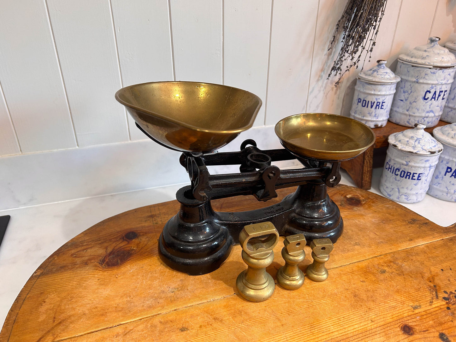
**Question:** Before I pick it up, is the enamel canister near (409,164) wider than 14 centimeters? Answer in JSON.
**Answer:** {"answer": false}

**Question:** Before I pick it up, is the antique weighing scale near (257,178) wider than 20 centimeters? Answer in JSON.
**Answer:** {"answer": true}

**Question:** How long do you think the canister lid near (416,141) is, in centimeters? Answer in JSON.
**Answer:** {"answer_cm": 10.3}

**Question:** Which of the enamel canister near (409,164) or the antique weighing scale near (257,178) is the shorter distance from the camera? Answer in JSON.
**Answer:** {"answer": "antique weighing scale"}

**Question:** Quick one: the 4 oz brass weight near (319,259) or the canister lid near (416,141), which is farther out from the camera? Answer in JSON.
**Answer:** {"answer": "canister lid"}

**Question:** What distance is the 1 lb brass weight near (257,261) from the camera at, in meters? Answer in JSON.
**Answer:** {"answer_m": 0.536}

